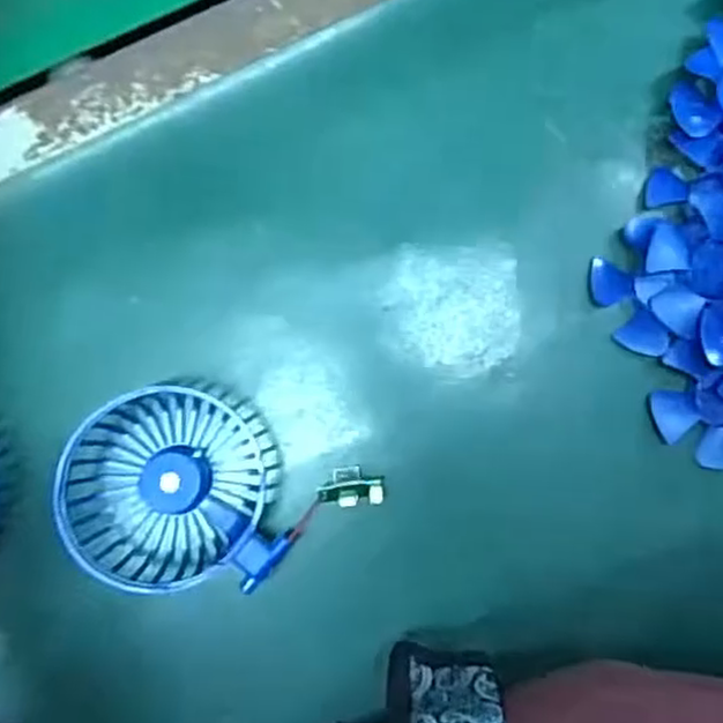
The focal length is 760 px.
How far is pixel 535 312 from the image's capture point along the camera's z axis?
0.412 metres

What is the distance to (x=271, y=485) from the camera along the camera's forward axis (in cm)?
41.3

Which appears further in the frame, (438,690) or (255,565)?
(255,565)

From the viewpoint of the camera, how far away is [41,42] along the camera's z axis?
476mm

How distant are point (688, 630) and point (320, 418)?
0.729ft

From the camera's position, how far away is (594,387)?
40.3cm

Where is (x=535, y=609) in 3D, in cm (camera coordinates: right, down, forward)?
(9.4, 12.6, 40.5)

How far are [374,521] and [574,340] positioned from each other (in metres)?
0.143

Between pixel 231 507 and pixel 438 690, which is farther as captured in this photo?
pixel 231 507

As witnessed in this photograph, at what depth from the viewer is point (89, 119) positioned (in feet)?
1.318

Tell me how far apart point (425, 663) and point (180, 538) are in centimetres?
13.0

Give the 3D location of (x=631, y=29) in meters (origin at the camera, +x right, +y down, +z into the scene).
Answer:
(0.152, -0.187, 0.394)

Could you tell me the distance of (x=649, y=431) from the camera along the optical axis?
0.396 meters

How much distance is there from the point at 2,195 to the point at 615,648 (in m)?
0.384

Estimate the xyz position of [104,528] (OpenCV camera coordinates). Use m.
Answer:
(-0.115, 0.074, 0.386)

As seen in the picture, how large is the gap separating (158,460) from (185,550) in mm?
46

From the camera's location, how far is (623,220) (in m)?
0.394

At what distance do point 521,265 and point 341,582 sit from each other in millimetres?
192

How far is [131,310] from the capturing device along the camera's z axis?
1.323 ft

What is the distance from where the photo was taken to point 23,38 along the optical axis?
18.55 inches
